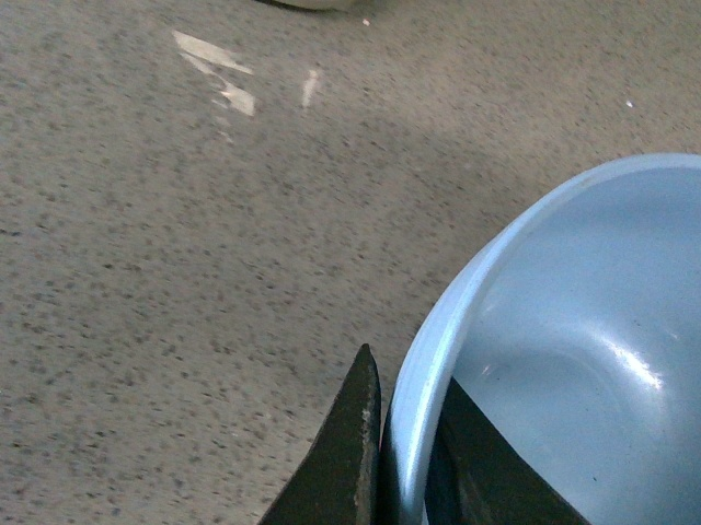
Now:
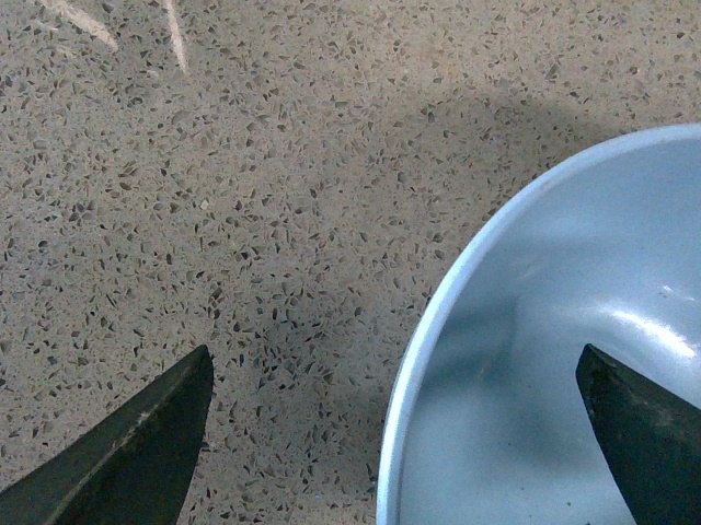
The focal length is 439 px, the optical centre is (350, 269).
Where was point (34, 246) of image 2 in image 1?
[312, 290]
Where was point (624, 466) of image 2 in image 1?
on the gripper
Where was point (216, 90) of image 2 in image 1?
[411, 199]
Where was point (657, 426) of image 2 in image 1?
on the gripper
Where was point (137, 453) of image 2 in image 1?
on the gripper
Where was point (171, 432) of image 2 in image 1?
on the gripper
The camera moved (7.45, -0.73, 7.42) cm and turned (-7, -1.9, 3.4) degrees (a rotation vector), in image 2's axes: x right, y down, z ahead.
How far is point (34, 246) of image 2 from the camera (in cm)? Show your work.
Match in image 1: (312, 290)
Lens distortion: small
Without the rotation = (312, 290) rotated by (7, 1.9, -3.4) degrees = (326, 238)
Parallax in x = 326 - 34 = 292 px
Pixels from centre = 326 - 350 = -24 px
Depth = (focal length * move right - pixels from centre * move ahead) / parallax = (439 * 7.45 - (-24) * 7.42) / 292 = (3270.55 - (-178.08)) / 292 = 3448.63 / 292 = 11.8 cm
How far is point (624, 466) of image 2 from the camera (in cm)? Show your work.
Match in image 1: it moves with the camera, so can't triangulate
Depth ~ 8.5 cm
